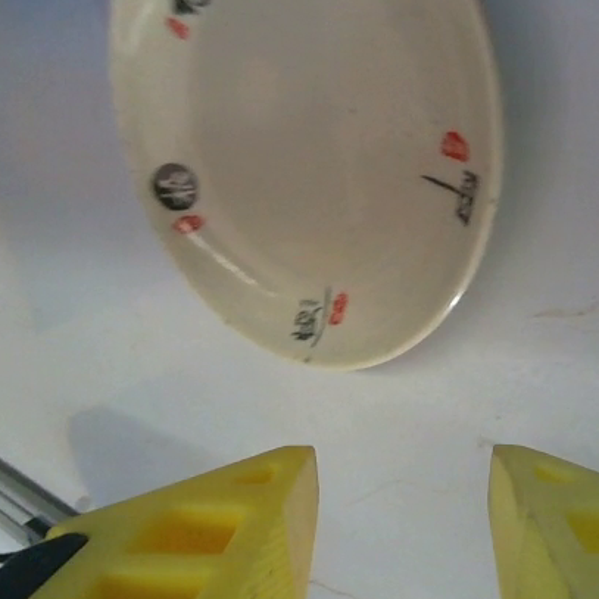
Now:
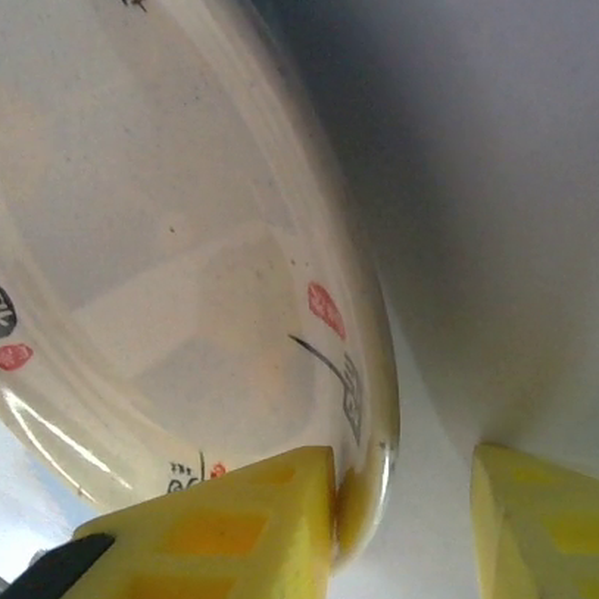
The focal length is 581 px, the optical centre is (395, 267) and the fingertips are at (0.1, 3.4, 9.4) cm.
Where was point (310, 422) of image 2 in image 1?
[422, 238]
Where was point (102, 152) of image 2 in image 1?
[310, 63]
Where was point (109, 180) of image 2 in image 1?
[312, 82]
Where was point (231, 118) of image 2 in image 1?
[416, 34]
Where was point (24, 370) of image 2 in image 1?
[194, 234]
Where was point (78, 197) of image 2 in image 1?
[285, 95]
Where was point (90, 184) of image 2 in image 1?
[296, 86]
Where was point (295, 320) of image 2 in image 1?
[426, 163]
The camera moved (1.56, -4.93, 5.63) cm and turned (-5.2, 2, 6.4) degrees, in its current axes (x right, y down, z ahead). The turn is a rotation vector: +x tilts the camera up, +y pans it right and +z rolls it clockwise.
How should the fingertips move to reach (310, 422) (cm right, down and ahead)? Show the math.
In image 1: (422, 238)
Lens distortion: small
Without the rotation = (422, 238) rotated by (5.2, -2, -6.4) degrees = (395, 183)
Parallax in y = 183 − 422 = -239 px
Pixels from centre = 183 − 267 = -84 px
Depth = (focal length × move down − pixels from centre × move ahead) / parallax = (581 × (-4.93) − (-84) × 5.63) / (-239) = (-2864.33 − (-472.92)) / (-239) = -2391.41 / (-239) = 10.0 cm
Right of the camera = (x − centre x) × depth / focal length = (310 − 395) × 10.0 / 581 = -1.5 cm
Down from the camera = (y − centre y) × depth / focal length = (422 − 267) × 10.0 / 581 = 2.7 cm
Offset = (right, down, depth) − fingertips = (-1.5, 2.7, 10.0) − (0.1, 3.4, 9.4) = (-1.6, -0.7, 0.6) cm
Between the fingers? maybe
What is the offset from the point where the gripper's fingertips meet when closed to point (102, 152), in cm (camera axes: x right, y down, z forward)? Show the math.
In image 1: (310, 63)
Lens distortion: small
Without the rotation = (310, 63) rotated by (5.2, -2, -6.4) degrees = (259, 13)
Parallax in x = 259 − 102 = 157 px
Pixels from centre = 259 − 395 = -136 px
Depth = (focal length × move right − pixels from centre × move ahead) / parallax = (581 × 1.56 − (-136) × 5.63) / 157 = (906.36 − (-765.68)) / 157 = 1672.04 / 157 = 10.6 cm
Right of the camera = (x − centre x) × depth / focal length = (102 − 395) × 10.6 / 581 = -5.3 cm
Down from the camera = (y − centre y) × depth / focal length = (152 − 267) × 10.6 / 581 = -2.1 cm
Offset = (right, down, depth) − fingertips = (-5.3, -2.1, 10.6) − (0.1, 3.4, 9.4) = (-5.4, -5.5, 1.2) cm
Between the fingers? no
